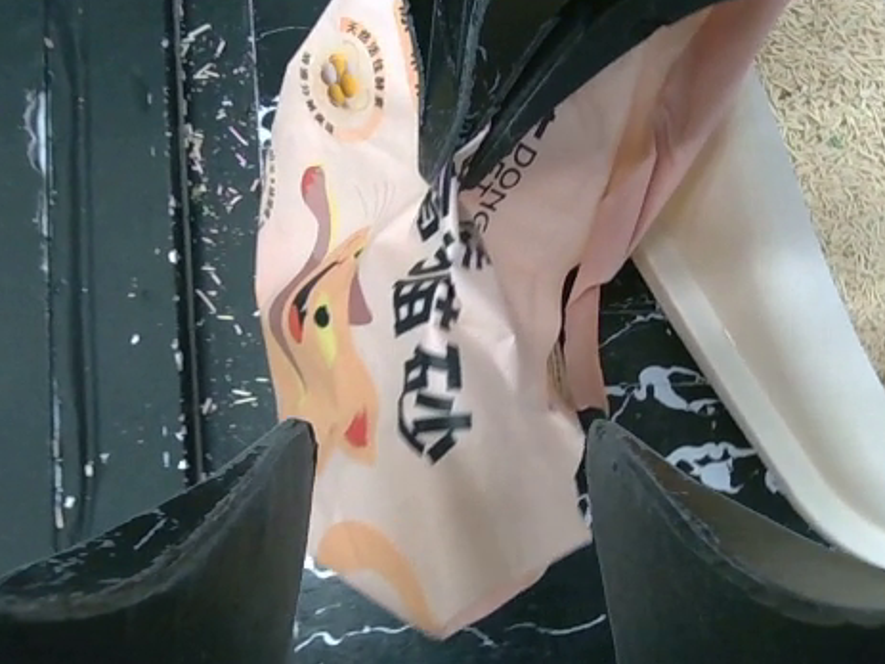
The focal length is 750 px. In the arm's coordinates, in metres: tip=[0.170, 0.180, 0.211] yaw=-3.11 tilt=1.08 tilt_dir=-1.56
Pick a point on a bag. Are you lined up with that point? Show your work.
Bag: at (436, 358)
Going straight down, the gripper lands at: (451, 452)
Gap right in the picture ~ -0.003 m
Gap up in the picture ~ 0.021 m
Picture right, in the arm's axes = (cos(yaw), sin(yaw)) = (cos(-3.11), sin(-3.11)) = (-1.000, -0.032)
Picture up, in the arm's axes = (-sin(yaw), cos(yaw)) = (0.032, -1.000)
Move = gap right * picture right + gap up * picture up = -0.003 * (-1.000, -0.032) + 0.021 * (0.032, -1.000) = (0.004, -0.021) m
Goal = tip + move = (0.170, 0.180) + (0.004, -0.021) = (0.174, 0.159) m
Length of the move = sqrt(0.004**2 + (-0.021)**2) = 0.021 m
Lined up (within 0.02 m)? 0.021 >= 0.02, so no
